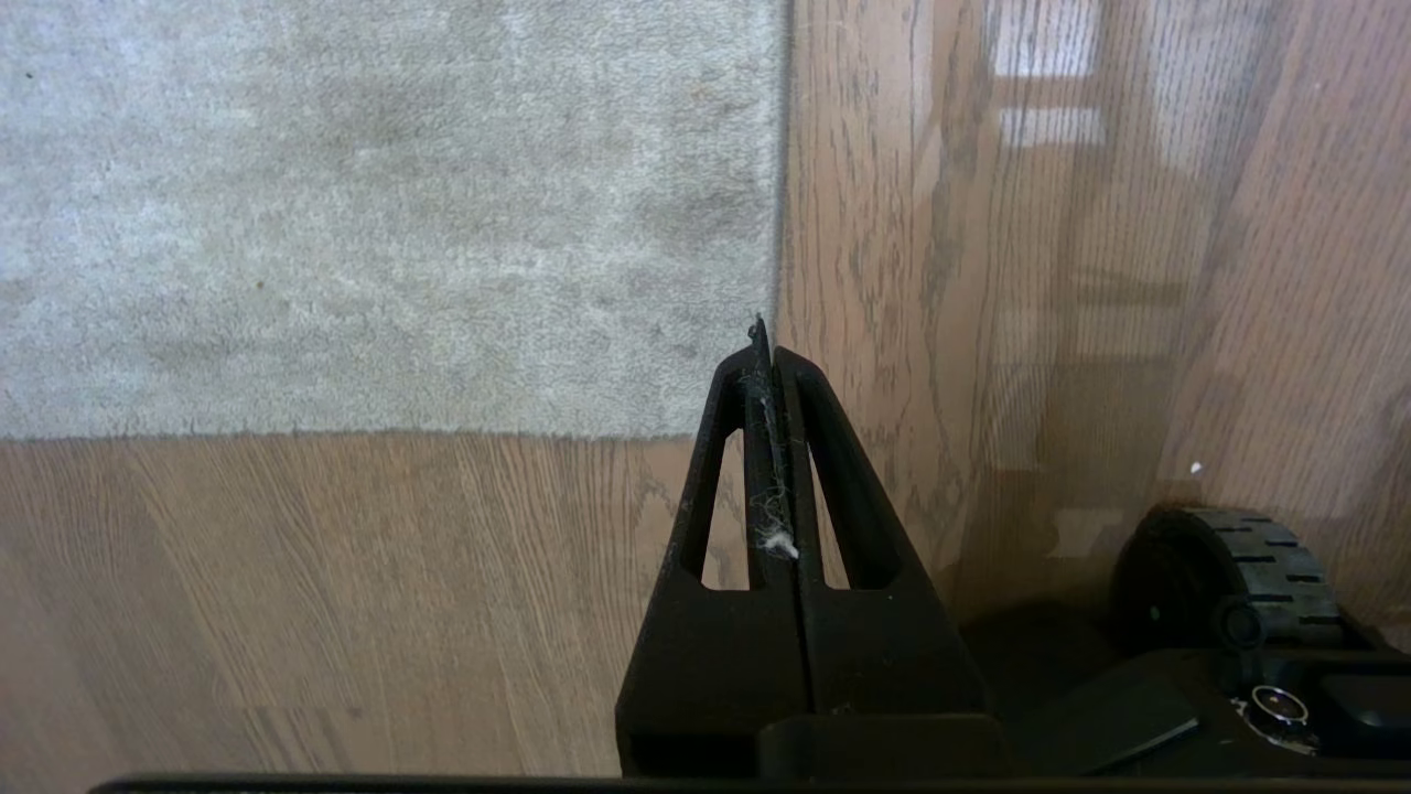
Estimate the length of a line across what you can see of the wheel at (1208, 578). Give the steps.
Actual size ≈ 13.4 cm
Endpoints: (1113, 581), (1323, 575)
Size in pixels = √((1323 - 1113)² + (581 - 575)²) = 210 px
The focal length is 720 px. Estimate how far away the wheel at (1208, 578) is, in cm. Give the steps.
Distance from the camera = focal length × actual size / size in pixels = 720 × 13.4 / 210 = 45.9 cm
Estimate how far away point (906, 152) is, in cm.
43.0
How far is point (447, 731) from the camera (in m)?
0.65
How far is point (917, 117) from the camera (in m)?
0.42
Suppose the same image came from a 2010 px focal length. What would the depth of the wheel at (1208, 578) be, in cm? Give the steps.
Distance from the camera = focal length × actual size / size in pixels = 2010 × 13.4 / 210 = 128.3 cm
